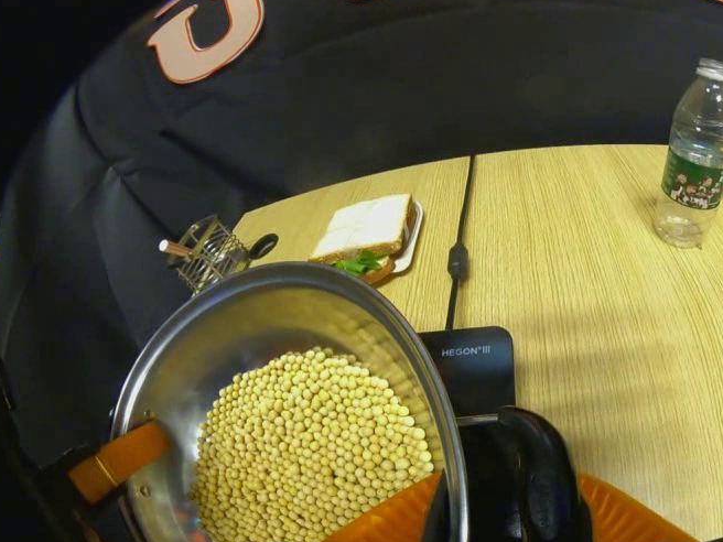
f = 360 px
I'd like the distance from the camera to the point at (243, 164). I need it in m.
About 0.669 meters

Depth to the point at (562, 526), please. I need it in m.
About 0.067 meters

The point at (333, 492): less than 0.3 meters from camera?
Yep

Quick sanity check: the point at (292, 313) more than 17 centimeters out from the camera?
Yep

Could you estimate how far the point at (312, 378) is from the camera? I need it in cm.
About 22.3 centimeters

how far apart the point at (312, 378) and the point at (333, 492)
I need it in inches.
About 3.3 inches

